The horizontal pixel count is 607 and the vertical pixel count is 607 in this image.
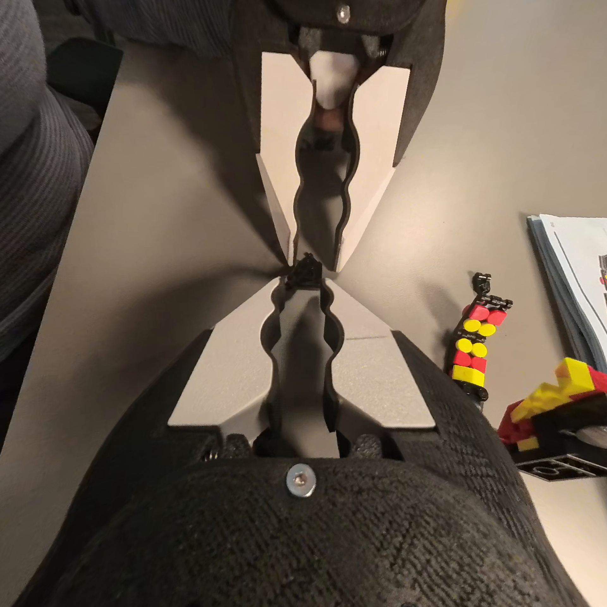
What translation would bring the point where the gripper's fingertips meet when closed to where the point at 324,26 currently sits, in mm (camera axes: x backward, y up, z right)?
(42, 107, 9)

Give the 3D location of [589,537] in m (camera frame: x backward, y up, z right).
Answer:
(-0.122, -0.112, 0.137)

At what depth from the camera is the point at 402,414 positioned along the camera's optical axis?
0.066 m

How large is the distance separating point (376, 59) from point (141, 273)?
0.573 ft

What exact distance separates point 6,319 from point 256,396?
0.240m

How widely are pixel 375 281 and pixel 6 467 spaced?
220 mm

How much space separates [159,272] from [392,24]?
0.173m

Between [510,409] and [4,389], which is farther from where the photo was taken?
[4,389]

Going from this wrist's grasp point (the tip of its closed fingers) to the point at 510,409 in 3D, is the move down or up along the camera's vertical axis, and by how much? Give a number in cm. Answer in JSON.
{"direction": "down", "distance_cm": 5.3}

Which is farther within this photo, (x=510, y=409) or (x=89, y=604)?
(x=510, y=409)

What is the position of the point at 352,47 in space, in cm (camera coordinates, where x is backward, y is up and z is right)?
(-12.2, 12.3, 2.3)

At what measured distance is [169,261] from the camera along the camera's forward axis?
167 mm

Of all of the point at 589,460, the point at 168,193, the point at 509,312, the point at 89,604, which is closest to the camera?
the point at 89,604

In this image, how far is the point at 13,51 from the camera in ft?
0.482

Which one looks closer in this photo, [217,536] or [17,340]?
[217,536]

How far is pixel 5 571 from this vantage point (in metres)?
0.113

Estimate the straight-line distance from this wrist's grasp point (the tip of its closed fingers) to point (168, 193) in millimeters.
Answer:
122

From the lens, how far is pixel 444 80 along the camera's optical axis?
0.232 meters

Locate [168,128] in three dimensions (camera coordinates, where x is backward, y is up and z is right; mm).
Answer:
(-206, 142, -109)

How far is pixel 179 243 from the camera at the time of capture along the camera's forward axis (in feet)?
0.561

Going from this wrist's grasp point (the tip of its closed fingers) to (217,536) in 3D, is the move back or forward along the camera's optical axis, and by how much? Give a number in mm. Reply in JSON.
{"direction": "back", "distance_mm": 110}

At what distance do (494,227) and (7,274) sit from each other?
342 mm

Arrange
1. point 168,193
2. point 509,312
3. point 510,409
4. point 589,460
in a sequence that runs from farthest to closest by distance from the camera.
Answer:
point 168,193 > point 509,312 > point 510,409 > point 589,460

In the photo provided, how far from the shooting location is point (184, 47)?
0.785ft

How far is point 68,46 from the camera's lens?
0.342m

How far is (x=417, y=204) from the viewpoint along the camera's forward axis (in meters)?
0.186

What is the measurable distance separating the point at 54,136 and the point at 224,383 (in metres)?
0.254
